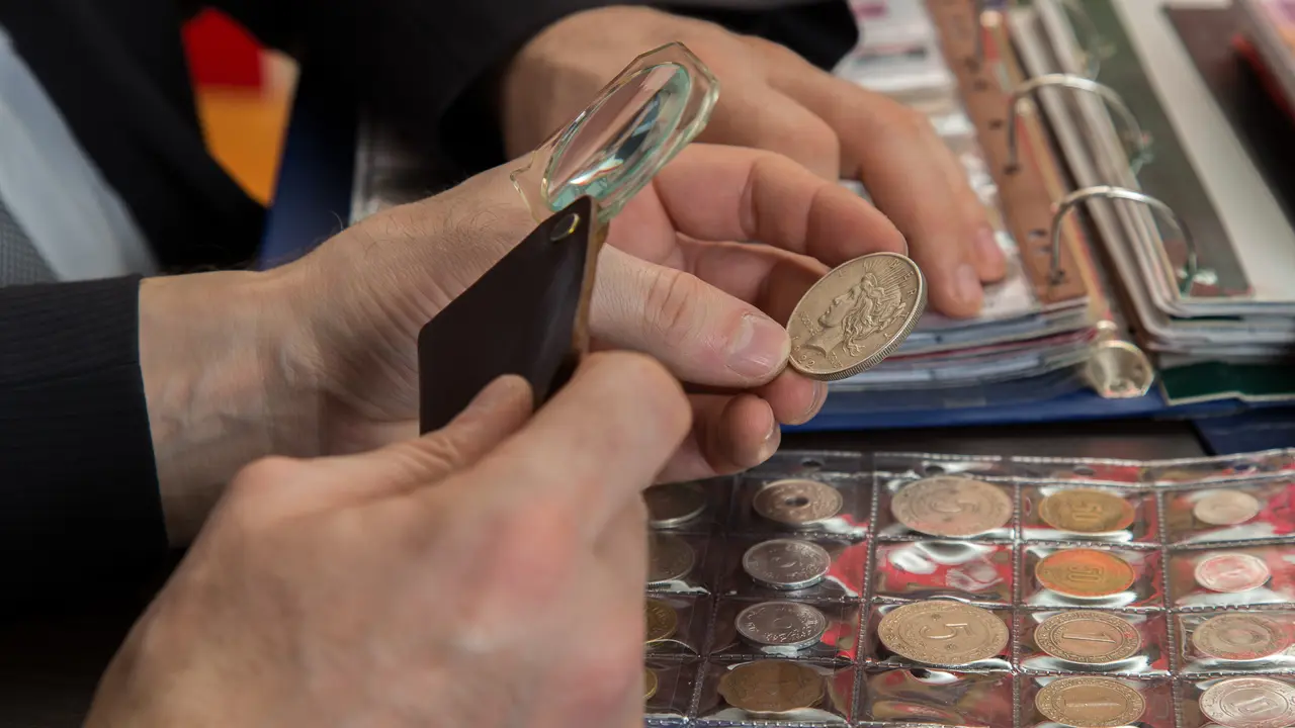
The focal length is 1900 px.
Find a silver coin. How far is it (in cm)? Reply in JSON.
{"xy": [786, 563], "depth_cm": 47.6}
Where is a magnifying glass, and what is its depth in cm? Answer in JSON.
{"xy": [567, 238], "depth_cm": 39.0}
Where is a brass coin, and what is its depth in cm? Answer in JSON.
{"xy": [856, 316], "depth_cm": 47.7}
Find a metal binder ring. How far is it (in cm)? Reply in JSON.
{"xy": [1088, 88], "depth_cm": 59.4}
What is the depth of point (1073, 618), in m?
0.451
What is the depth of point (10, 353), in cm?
48.2
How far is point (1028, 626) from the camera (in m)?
0.450
